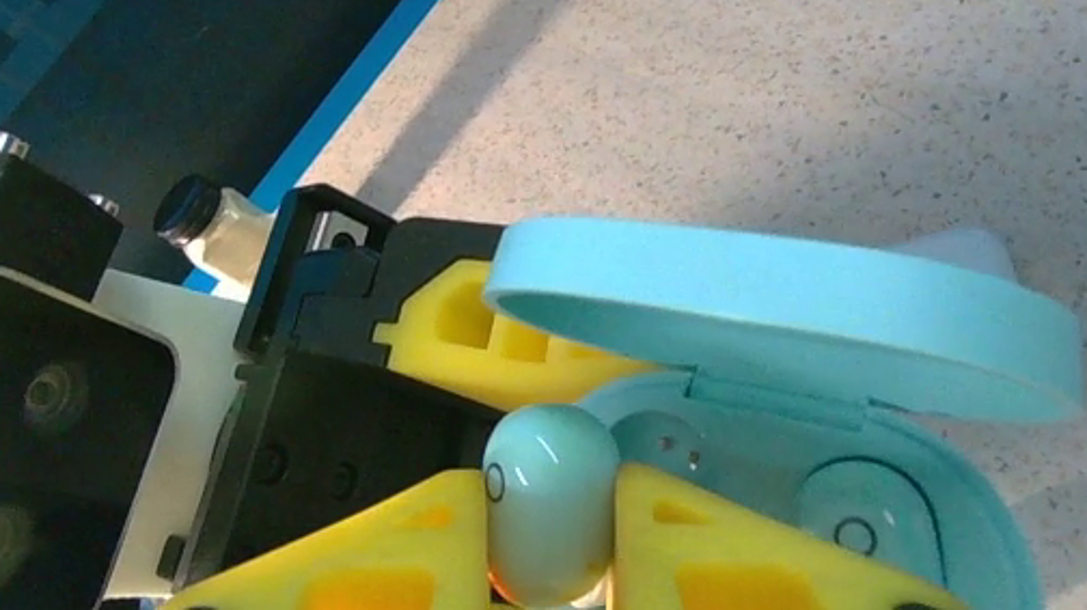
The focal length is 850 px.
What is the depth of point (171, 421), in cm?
14.0
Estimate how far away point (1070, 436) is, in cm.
27.3
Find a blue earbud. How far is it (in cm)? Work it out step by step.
Location: (548, 455)
Edges: (551, 406), (551, 606)
Span in the image = 606 − 406 = 200 px
Actual span ≈ 2.0 cm
Depth = focal length × actual span ÷ span in the image = 850 × 2.0 ÷ 200 = 8.5 cm
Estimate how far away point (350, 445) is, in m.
0.147
